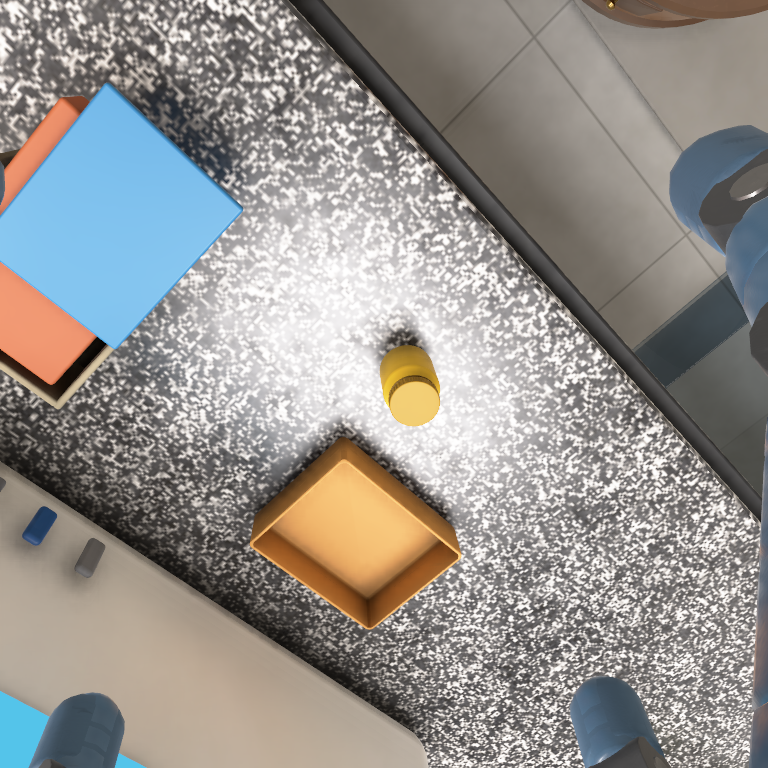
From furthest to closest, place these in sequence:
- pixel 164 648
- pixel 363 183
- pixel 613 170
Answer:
1. pixel 613 170
2. pixel 164 648
3. pixel 363 183

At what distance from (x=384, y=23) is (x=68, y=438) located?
110.2cm

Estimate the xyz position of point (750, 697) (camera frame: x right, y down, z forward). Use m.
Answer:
(0.559, 0.479, 1.014)

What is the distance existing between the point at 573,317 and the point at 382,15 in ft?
3.206

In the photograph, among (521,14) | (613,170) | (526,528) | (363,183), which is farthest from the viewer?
(613,170)

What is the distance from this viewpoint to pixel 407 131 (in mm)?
687

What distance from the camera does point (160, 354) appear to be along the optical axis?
2.352 ft

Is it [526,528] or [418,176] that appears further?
[526,528]

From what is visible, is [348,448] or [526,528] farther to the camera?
[526,528]

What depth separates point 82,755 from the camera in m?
0.176

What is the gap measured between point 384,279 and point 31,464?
45.7cm

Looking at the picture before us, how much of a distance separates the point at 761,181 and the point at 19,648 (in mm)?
674

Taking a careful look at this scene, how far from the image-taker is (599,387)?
0.771 m

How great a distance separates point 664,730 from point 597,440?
55.3 centimetres

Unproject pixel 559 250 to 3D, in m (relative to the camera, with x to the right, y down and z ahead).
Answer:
(0.430, -0.327, 1.626)

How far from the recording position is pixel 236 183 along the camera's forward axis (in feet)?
2.129

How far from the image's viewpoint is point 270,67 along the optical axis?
60.9 centimetres

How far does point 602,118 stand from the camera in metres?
1.505

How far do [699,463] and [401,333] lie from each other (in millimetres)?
417

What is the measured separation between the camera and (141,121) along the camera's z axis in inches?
20.89

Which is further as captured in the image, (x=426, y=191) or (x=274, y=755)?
(x=274, y=755)

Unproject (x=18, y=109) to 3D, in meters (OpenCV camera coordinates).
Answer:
(-0.335, -0.252, 0.609)

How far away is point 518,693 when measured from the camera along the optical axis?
3.197ft
